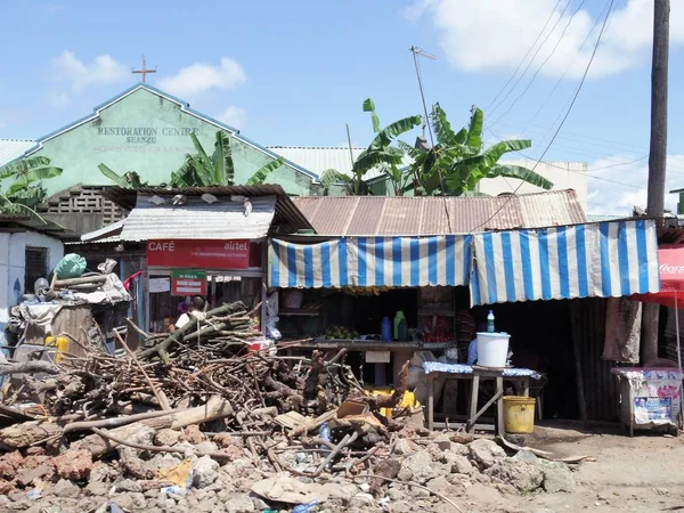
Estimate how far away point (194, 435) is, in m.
7.867
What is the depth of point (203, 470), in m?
7.059
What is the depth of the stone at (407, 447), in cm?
806.6
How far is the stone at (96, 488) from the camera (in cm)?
705.3
